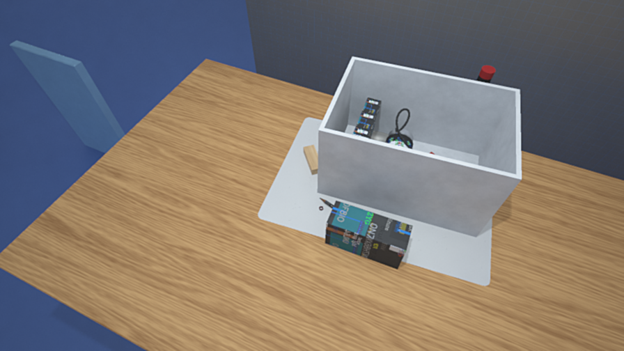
**Question:** Along the viewing direction, how far away is the box @ [368, 234] in centimetres? Just the number.
**Answer:** 70.8

**Question:** The block @ [311, 158] or the spot at [196, 267], farther from camera?
**Answer:** block @ [311, 158]

**Question:** How far is the spot at [196, 267] from the block @ [311, 158] in centimetres? Just the number.
**Answer:** 38.0

**Question:** ok so the spot at [42, 53] and the spot at [406, 131], which one is further away from the camera in this shot
**Answer:** spot at [42, 53]

**Question:** Please give distance of the spot at [342, 226] from the box @ [368, 234]. I need it in centimetres. Just the number.
**Answer:** 5.2

**Question:** From this vantage point, how far off is the spot at [342, 226] in centimetres? Just the number.
**Answer:** 71.9

